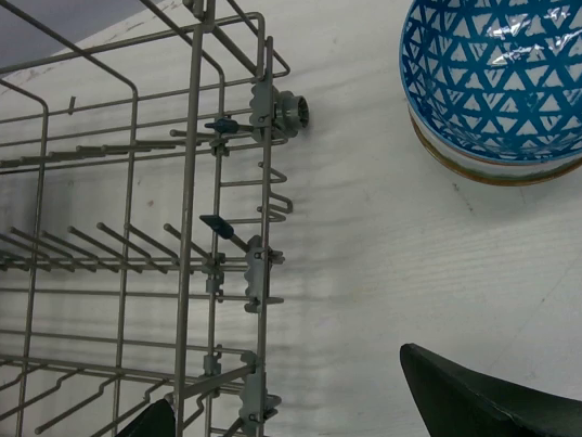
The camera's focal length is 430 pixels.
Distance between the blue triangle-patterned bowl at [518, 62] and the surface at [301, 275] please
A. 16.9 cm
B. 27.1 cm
A.
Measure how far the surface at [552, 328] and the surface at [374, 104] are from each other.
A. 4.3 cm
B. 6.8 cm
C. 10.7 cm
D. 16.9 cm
D.
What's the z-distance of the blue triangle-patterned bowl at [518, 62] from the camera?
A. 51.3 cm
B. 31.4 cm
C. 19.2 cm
C.
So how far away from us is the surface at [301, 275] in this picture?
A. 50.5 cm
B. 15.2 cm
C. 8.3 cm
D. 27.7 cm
D.
